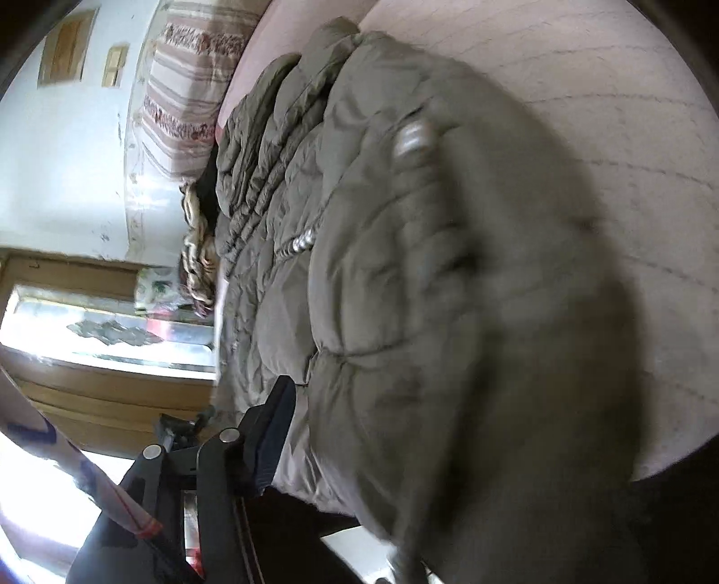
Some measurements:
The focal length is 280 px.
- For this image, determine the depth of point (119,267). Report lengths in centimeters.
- About 108.6 centimeters.
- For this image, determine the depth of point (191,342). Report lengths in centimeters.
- About 120.5 centimeters.
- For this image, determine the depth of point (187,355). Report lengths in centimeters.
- About 116.8 centimeters.
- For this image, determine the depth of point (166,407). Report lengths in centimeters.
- About 98.3 centimeters.
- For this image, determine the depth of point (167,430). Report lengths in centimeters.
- About 28.7 centimeters.
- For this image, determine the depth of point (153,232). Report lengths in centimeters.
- About 111.4 centimeters.
